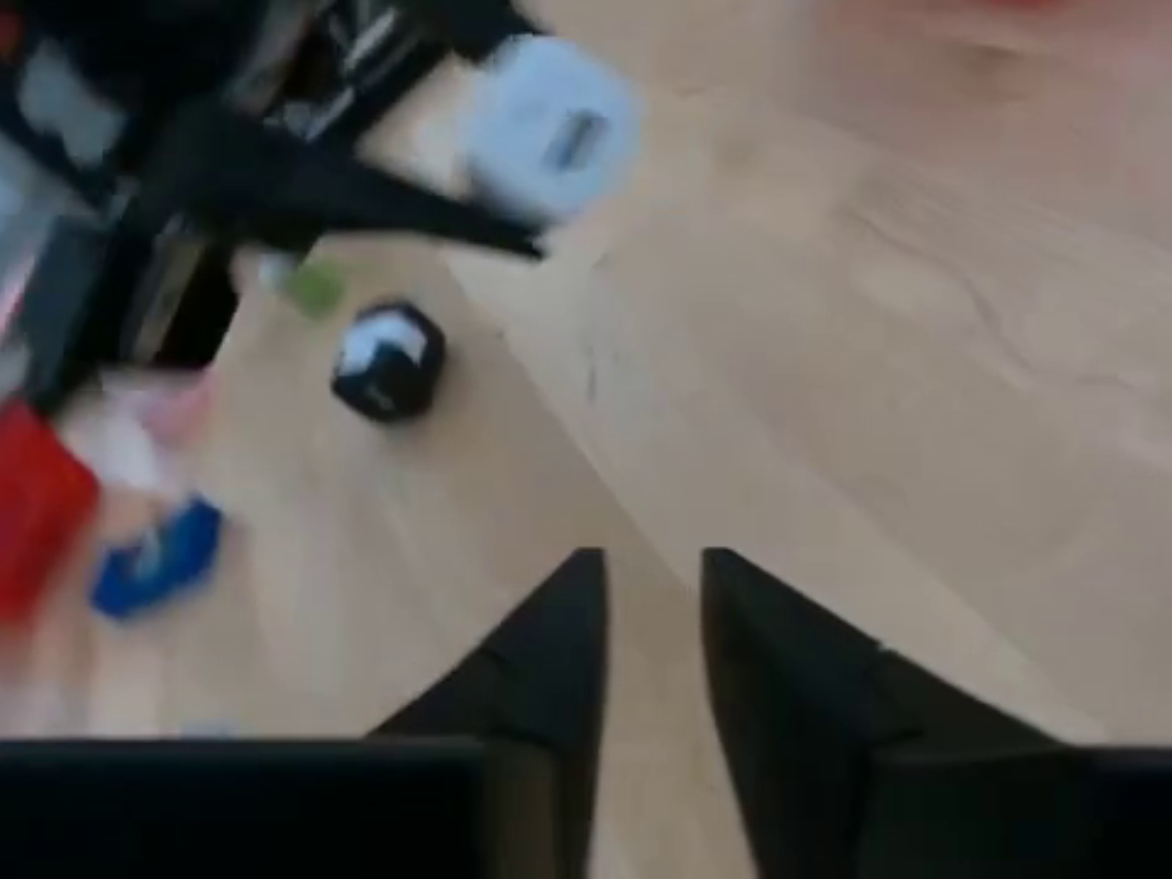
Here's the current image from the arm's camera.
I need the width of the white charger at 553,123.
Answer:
3.1 centimetres.
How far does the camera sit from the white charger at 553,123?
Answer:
14.8 centimetres.
